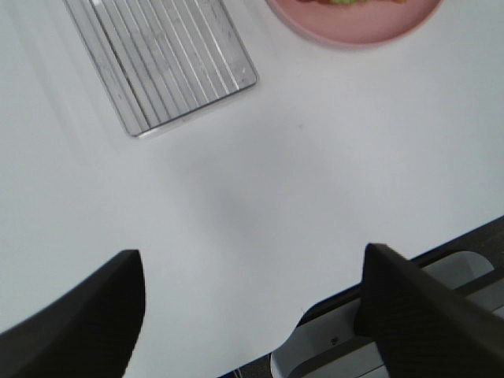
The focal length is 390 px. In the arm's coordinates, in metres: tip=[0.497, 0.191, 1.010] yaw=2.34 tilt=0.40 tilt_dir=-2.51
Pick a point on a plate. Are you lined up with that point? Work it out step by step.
Plate: pixel (373, 21)
Spot straight below the gripper: (228, 211)
Gap right in the picture: about 0.150 m
Gap up in the picture: about 0.204 m
Picture right, in the arm's axes = (cos(yaw), sin(yaw)) = (cos(2.34), sin(2.34)) = (-0.696, 0.718)
Picture up, in the arm's axes = (-sin(yaw), cos(yaw)) = (-0.718, -0.696)
Move = gap right * picture right + gap up * picture up = 0.150 * (-0.696, 0.718) + 0.204 * (-0.718, -0.696) = (-0.251, -0.034) m
Target = tip + move = (0.497, 0.191) + (-0.251, -0.034) = (0.246, 0.157) m
Distance to move = sqrt((-0.251)^2 + (-0.034)^2) = 0.253 m
Lined up (within 0.02 m)? 0.253 >= 0.02, so no
